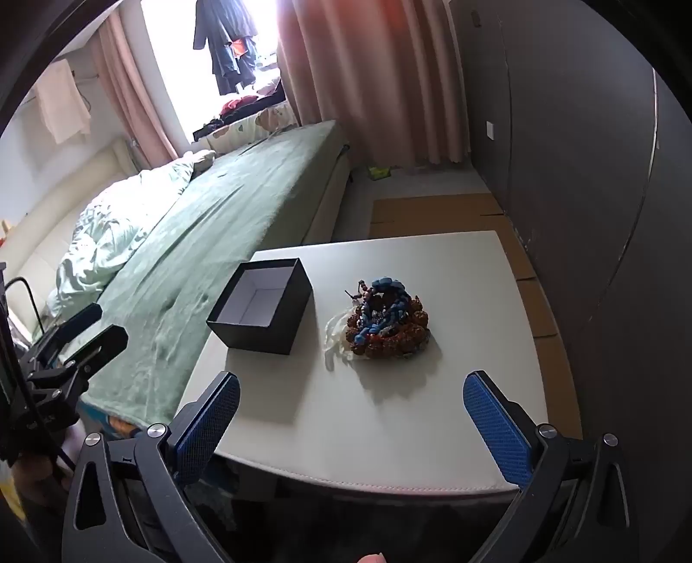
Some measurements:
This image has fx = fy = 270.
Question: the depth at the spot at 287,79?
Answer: Around 123.2 cm

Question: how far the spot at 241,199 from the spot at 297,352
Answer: Around 64.4 cm

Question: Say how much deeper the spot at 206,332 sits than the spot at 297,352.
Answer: Around 6.6 cm

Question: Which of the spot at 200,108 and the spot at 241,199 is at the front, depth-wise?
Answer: The spot at 241,199

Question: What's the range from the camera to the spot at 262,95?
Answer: Around 191.8 cm

